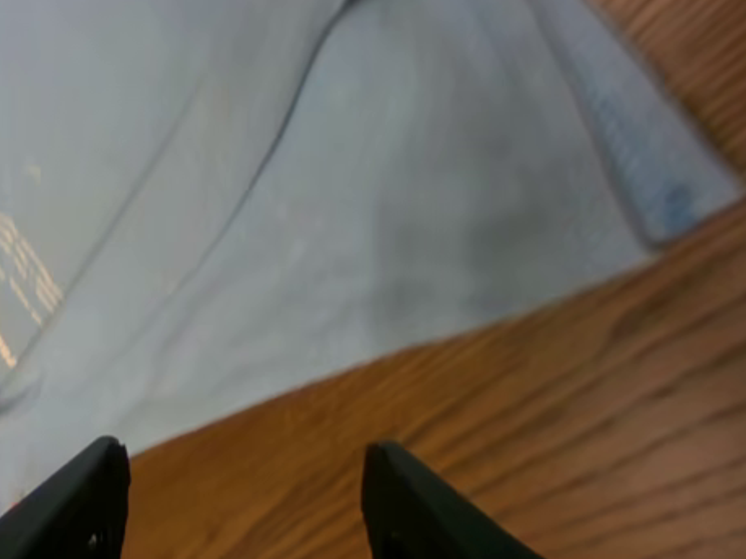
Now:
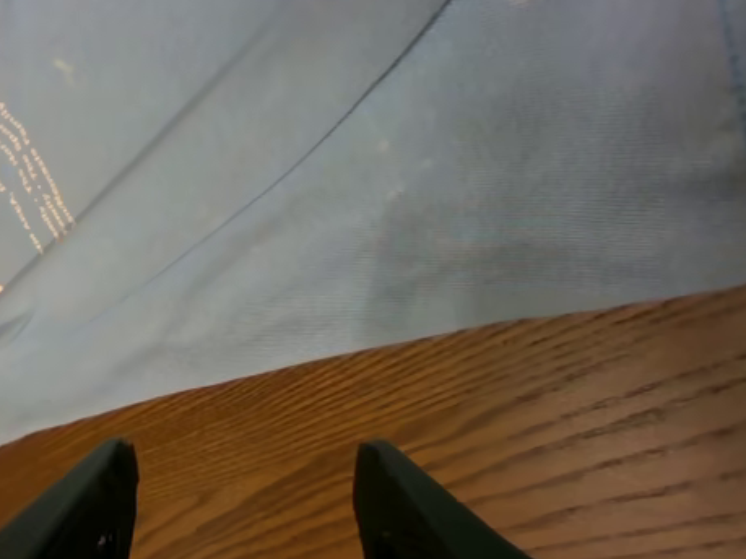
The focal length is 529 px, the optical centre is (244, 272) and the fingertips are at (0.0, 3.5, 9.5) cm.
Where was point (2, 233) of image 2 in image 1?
[8, 313]
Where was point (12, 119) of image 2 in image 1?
[2, 217]
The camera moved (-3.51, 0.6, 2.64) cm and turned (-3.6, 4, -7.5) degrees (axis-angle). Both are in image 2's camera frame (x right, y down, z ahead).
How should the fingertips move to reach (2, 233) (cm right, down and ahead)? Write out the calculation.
In image 1: (8, 313)
Lens distortion: small
Without the rotation = (8, 313) rotated by (3.6, -4, 7.5) degrees = (-39, 246)
Parallax in x = -39 − 2 = -41 px
Pixels from centre = -39 − 244 = -283 px
Depth = (focal length × move right − pixels from centre × move ahead) / parallax = (529 × (-3.51) − (-283) × 2.64) / (-41) = (-1856.79 − (-747.12)) / (-41) = -1109.67 / (-41) = 27.1 cm
Right of the camera = (x − centre x) × depth / focal length = (2 − 244) × 27.1 / 529 = -12.4 cm
Down from the camera = (y − centre y) × depth / focal length = (233 − 272) × 27.1 / 529 = -2.0 cm
From the fingertips = (right, down, depth) − fingertips = (-12.4, -2.0, 27.1) − (0.0, 3.5, 9.5) = (-12.4, -5.5, 17.6) cm
Is that point where the fingertips would close? no
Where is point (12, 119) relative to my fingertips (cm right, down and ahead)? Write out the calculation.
In image 1: (2, 217)
Lens distortion: small
Without the rotation = (2, 217) rotated by (3.6, -4, 7.5) degrees = (-35, 145)
Parallax in x = -35 − 12 = -47 px
Pixels from centre = -35 − 244 = -279 px
Depth = (focal length × move right − pixels from centre × move ahead) / parallax = (529 × (-3.51) − (-279) × 2.64) / (-47) = (-1856.79 − (-736.56)) / (-47) = -1120.23 / (-47) = 23.8 cm
Right of the camera = (x − centre x) × depth / focal length = (12 − 244) × 23.8 / 529 = -10.4 cm
Down from the camera = (y − centre y) × depth / focal length = (119 − 272) × 23.8 / 529 = -6.9 cm
From the fingertips = (right, down, depth) − fingertips = (-10.4, -6.9, 23.8) − (0.0, 3.5, 9.5) = (-10.4, -10.4, 14.3) cm
Is that point where the fingertips would close? no
